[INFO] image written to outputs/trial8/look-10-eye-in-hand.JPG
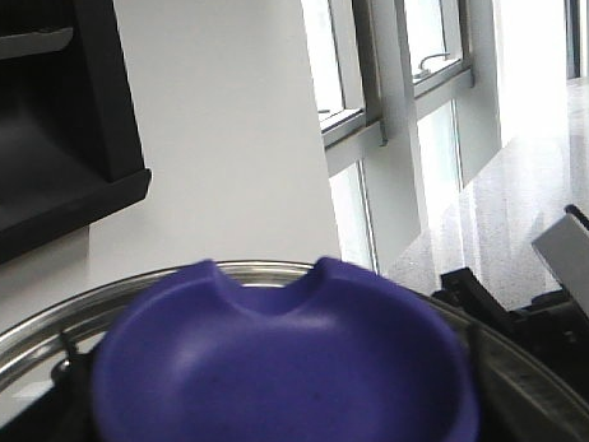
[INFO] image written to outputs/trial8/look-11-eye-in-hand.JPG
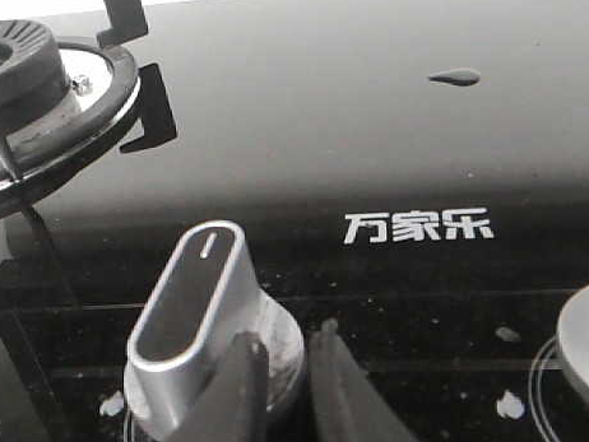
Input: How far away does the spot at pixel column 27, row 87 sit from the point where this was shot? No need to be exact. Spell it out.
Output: Twenty-nine centimetres.
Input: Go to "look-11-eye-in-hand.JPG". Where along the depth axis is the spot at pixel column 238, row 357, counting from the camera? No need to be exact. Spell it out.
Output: Seven centimetres.
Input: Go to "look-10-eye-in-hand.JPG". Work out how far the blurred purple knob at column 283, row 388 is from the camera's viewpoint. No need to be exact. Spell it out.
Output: Ten centimetres.
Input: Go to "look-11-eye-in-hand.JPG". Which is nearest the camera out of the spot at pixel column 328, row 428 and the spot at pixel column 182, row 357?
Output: The spot at pixel column 328, row 428.
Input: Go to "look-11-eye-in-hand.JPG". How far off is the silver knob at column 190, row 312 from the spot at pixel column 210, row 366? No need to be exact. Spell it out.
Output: One centimetre.
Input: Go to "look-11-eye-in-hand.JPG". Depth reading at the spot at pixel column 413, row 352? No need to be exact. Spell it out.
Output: Sixteen centimetres.
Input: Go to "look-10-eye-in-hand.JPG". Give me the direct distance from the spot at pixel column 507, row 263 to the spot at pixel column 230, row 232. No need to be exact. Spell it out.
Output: Fifty centimetres.
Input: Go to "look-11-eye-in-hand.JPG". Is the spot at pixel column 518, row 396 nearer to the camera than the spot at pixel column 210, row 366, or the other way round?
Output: The spot at pixel column 210, row 366.
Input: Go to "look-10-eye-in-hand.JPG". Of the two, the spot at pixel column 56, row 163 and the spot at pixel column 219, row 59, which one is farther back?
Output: The spot at pixel column 219, row 59.
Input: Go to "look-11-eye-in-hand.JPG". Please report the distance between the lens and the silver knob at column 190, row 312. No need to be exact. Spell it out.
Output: Thirteen centimetres.
